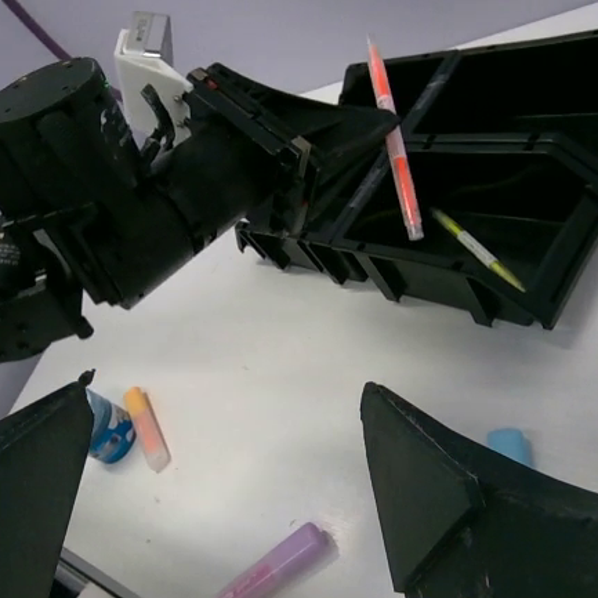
tool tip to the purple marker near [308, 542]	11.6 inches
jaw tip to the pen near [403, 180] distance	9.2 inches
